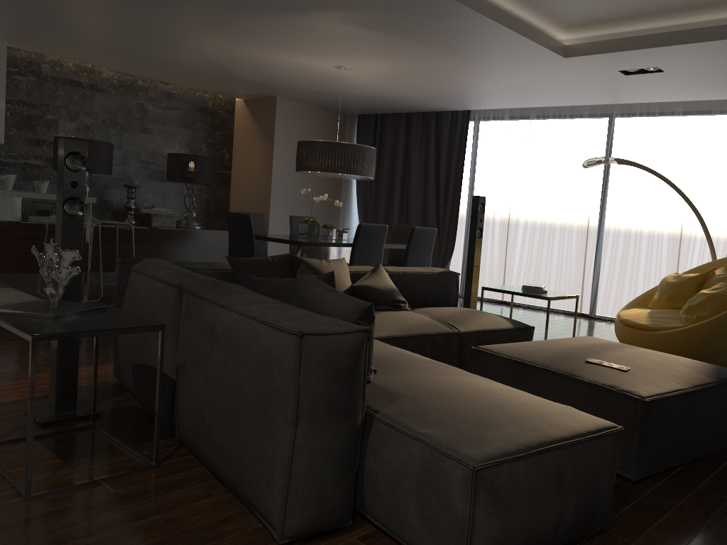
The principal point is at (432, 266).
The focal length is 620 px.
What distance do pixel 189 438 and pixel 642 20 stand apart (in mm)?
4301

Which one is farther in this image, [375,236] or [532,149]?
[532,149]

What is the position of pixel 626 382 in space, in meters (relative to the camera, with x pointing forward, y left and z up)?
(2.76, -0.86, -0.51)

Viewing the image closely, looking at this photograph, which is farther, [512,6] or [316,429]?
[512,6]

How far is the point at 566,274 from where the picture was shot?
7.88m

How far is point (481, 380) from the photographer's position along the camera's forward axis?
2536 mm

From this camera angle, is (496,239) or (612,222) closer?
(612,222)

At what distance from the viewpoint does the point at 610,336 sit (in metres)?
6.45

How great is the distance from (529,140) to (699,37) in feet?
11.6

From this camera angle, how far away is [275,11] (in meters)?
4.68

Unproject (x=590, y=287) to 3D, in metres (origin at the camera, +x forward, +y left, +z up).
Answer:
(7.65, -1.94, -0.26)

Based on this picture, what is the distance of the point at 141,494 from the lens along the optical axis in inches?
86.1

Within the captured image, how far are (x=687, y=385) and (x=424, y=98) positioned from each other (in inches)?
219

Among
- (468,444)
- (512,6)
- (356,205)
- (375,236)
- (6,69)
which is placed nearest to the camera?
(468,444)

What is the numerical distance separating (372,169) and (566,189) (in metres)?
2.76

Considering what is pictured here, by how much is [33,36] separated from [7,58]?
96 centimetres

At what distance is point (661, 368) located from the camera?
3001mm

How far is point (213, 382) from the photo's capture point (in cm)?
223

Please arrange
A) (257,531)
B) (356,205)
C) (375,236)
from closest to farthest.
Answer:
(257,531) < (375,236) < (356,205)

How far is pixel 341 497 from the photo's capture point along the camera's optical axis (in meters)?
1.99

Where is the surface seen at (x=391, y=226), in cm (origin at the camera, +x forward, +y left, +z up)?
(917, 60, 59)

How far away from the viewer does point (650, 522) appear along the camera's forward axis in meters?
2.29

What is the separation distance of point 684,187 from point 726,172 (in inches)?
18.0
